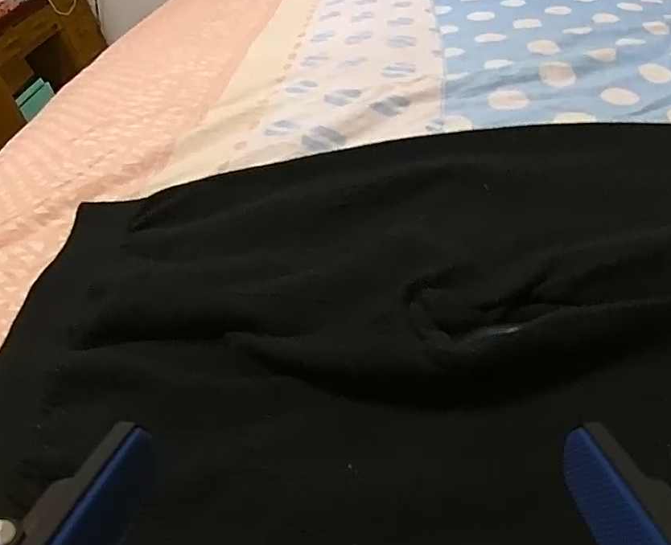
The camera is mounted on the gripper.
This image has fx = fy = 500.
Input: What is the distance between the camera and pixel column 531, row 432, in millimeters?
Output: Somewhere near 164 mm.
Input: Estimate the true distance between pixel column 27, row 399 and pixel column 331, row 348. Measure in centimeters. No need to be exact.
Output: Close to 16 cm.
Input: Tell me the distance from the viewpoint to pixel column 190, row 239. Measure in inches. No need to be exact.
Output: Approximately 11 in.
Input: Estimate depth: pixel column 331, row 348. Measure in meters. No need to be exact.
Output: 0.20 m or so.
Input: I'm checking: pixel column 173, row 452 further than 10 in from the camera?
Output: No.
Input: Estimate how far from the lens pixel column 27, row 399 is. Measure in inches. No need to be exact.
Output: Looks like 8 in.
